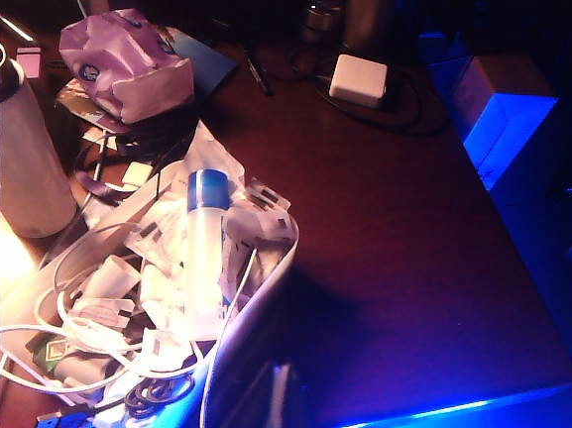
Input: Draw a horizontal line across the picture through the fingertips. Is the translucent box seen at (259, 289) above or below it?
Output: Above.
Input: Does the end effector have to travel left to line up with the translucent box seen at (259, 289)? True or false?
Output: True.
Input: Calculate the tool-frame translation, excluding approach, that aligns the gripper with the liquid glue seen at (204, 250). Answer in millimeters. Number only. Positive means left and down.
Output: [98, 158]
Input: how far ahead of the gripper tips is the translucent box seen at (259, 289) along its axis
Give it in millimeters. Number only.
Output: 225
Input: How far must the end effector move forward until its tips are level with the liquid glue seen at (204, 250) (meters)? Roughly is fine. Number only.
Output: 0.26
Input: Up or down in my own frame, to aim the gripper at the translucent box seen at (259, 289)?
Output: down
